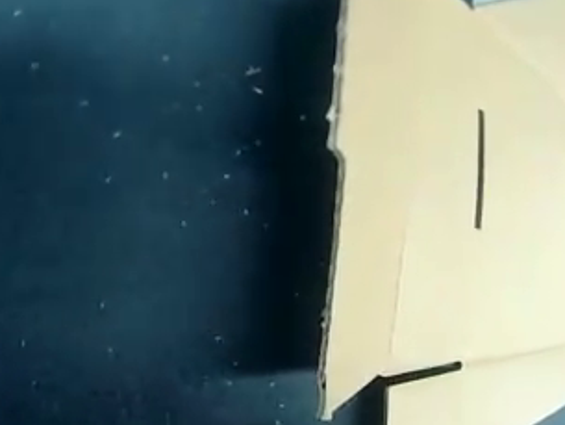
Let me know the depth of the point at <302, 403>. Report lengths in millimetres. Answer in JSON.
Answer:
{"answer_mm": 89}
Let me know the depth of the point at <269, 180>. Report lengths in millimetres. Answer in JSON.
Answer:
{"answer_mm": 85}
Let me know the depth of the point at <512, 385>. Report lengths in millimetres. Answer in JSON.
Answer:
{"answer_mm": 139}
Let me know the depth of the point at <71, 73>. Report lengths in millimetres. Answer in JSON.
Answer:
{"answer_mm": 65}
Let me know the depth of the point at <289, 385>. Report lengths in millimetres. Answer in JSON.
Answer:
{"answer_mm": 87}
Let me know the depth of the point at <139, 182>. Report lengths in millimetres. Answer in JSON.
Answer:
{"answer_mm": 72}
